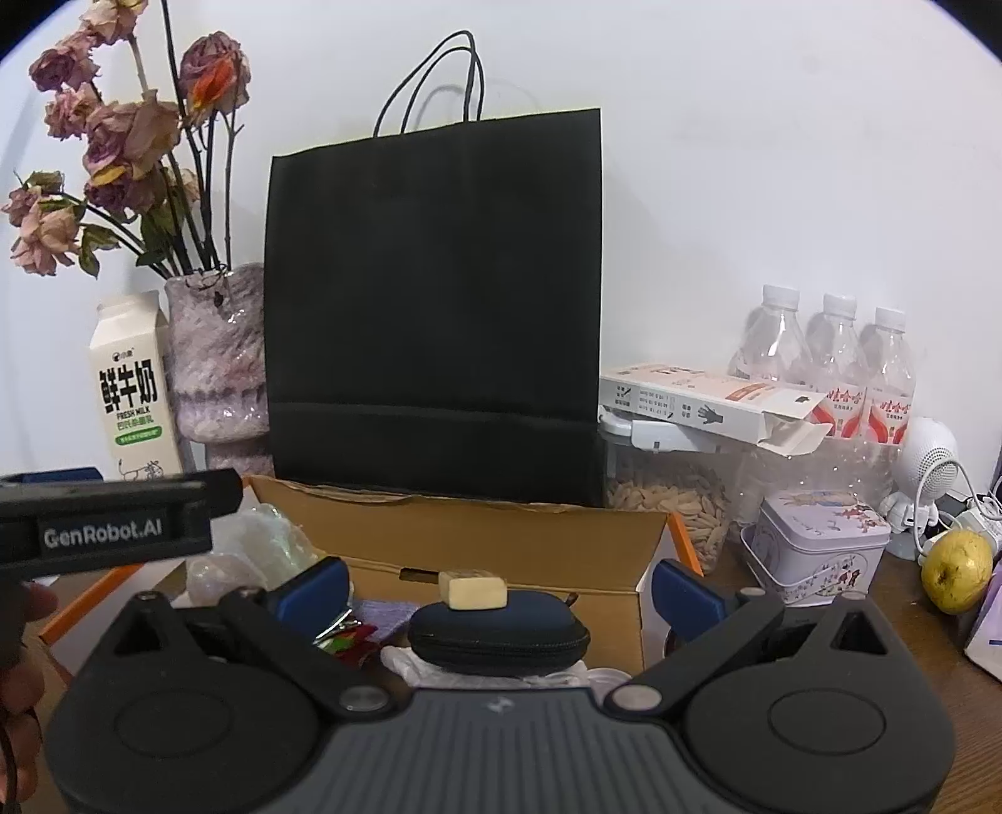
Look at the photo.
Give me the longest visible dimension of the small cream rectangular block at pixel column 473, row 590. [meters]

Approximately 0.026 meters.

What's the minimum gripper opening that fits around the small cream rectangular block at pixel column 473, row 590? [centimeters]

The small cream rectangular block at pixel column 473, row 590: about 1.5 centimeters.

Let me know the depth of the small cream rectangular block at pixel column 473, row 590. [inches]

It's 6.6 inches away.

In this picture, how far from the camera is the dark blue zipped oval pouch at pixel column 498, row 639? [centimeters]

Depth: 16.2 centimeters.

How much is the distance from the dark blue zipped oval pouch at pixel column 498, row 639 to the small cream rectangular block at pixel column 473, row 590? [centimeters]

roughly 2.1 centimeters

